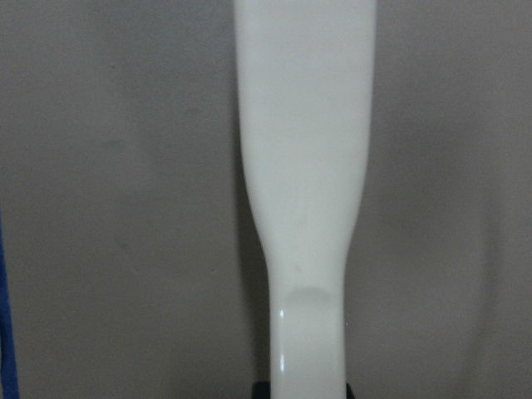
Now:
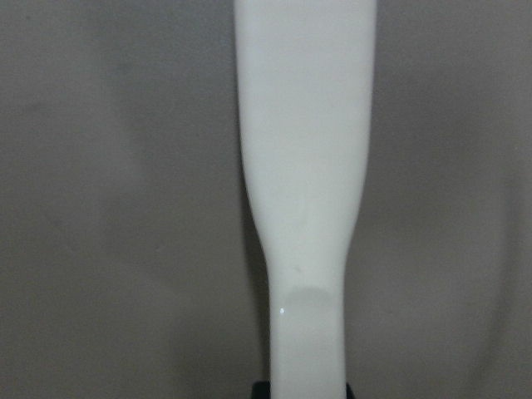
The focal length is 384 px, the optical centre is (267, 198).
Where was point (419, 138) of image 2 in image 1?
[448, 179]
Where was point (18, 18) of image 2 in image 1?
[103, 67]
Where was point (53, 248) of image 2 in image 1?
[118, 267]
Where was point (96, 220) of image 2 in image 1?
[158, 243]
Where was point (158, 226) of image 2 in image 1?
[213, 250]
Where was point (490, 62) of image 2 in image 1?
[511, 114]
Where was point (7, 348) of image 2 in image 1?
[68, 358]
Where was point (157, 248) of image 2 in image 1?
[210, 270]
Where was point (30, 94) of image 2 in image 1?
[108, 131]
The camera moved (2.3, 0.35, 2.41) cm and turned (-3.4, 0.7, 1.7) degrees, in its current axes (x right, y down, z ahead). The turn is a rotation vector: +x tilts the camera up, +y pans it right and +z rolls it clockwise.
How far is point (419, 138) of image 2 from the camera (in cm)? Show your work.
In image 1: (448, 179)
Lens distortion: small
Without the rotation = (448, 179) rotated by (3.4, -0.7, -1.7) degrees = (442, 151)
Parallax in x = 442 - 419 = 23 px
Pixels from centre = 442 - 267 = 175 px
Depth = (focal length * move right - pixels from centre * move ahead) / parallax = (384 * 2.3 - 175 * 2.41) / 23 = (883.2 - 421.75) / 23 = 461.45 / 23 = 20.1 cm
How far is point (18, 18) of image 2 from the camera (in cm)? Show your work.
In image 1: (103, 67)
Lens distortion: small
Without the rotation = (103, 67) rotated by (3.4, -0.7, -1.7) degrees = (89, 45)
Parallax in x = 89 - 18 = 71 px
Pixels from centre = 89 - 267 = -178 px
Depth = (focal length * move right - pixels from centre * move ahead) / parallax = (384 * 2.3 - (-178) * 2.41) / 71 = (883.2 - (-428.98)) / 71 = 1312.18 / 71 = 18.5 cm
